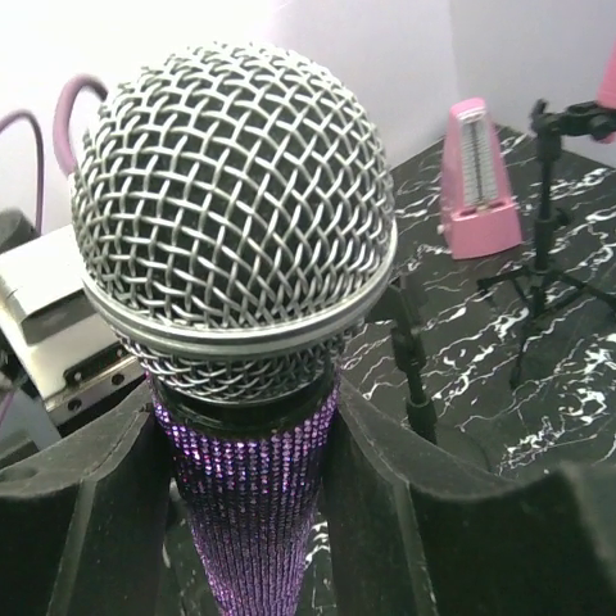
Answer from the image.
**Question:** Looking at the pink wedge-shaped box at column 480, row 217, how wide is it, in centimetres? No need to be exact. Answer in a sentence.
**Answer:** To grasp the pink wedge-shaped box at column 480, row 217, the gripper must open about 8cm.

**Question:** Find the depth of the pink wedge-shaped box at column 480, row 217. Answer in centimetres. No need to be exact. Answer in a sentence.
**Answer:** The pink wedge-shaped box at column 480, row 217 sits 67cm from the camera.

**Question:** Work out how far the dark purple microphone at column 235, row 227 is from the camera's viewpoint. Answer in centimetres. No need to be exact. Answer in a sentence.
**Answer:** Measured from the camera, the dark purple microphone at column 235, row 227 is 7cm away.

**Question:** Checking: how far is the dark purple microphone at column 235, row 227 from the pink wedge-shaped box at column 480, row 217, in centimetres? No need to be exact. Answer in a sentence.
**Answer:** Taking depth into account, the dark purple microphone at column 235, row 227 and the pink wedge-shaped box at column 480, row 217 are 68cm apart.

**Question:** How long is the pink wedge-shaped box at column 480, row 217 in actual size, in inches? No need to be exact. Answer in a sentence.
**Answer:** A ruler laid along the pink wedge-shaped box at column 480, row 217 would read about 8in.

